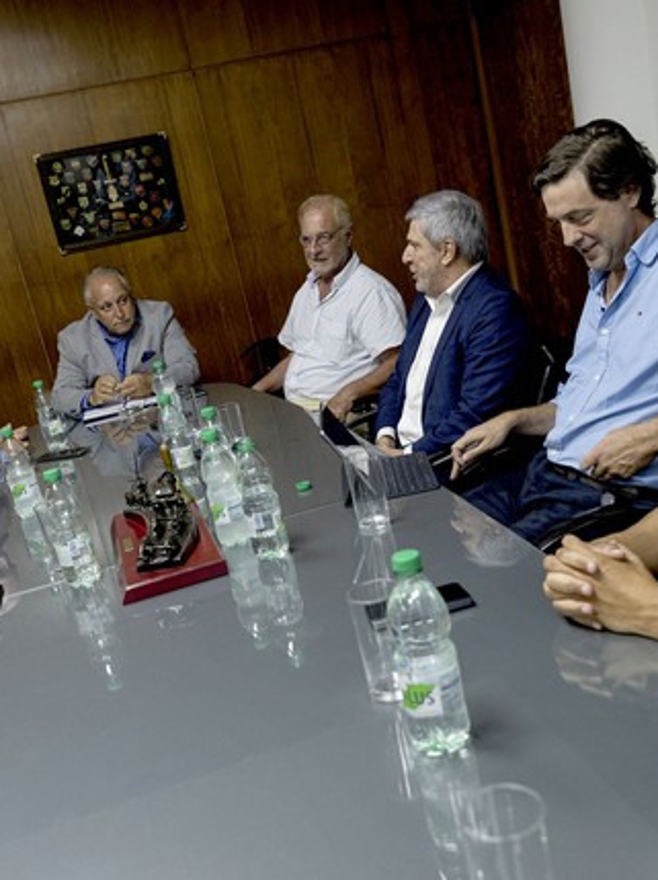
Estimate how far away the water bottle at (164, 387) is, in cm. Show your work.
Opposite edges: (160, 359), (177, 409)
Physical size ≈ 21.2 cm
Size in the image = √((177 − 160)² + (409 − 359)²) = 53 px
Focal length ≈ 880 px
Depth = focal length × physical size / size in the image = 880 × 21.2 / 53 = 352.0 cm
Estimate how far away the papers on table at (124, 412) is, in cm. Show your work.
Opposite edges: (80, 419), (158, 403)
Physical size ≈ 32.5 cm
Size in the image = √((158 − 80)² + (419 − 403)²) = 80 px
Depth = focal length × physical size / size in the image = 880 × 32.5 / 80 = 357.5 cm
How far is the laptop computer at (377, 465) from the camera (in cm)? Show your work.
Opposite edges: (320, 430), (440, 486)
Physical size ≈ 30.4 cm
Size in the image = √((440 − 320)² + (486 − 430)²) = 132 px
Depth = focal length × physical size / size in the image = 880 × 30.4 / 132 = 202.7 cm
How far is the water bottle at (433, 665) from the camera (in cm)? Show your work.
Opposite edges: (405, 548), (444, 755)
Physical size ≈ 25.2 cm
Size in the image = √((444 − 405)² + (755 − 548)²) = 211 px
Depth = focal length × physical size / size in the image = 880 × 25.2 / 211 = 105.1 cm
